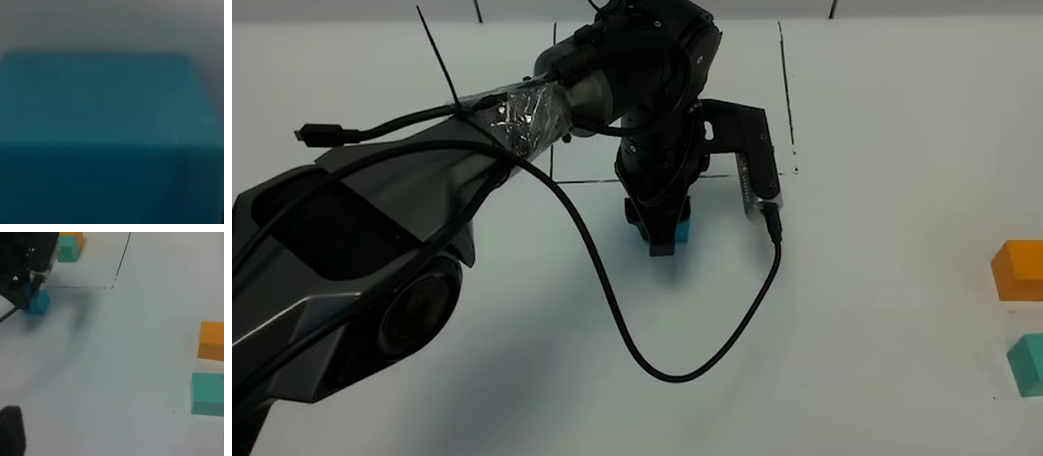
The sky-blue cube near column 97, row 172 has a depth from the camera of 9.6 centimetres.
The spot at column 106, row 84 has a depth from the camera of 11.5 centimetres.
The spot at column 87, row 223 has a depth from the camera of 9.9 centimetres.
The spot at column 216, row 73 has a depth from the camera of 13.3 centimetres.
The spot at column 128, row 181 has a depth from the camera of 9.7 centimetres.
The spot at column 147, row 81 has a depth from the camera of 11.7 centimetres.
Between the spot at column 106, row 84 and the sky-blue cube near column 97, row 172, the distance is 2.4 centimetres.
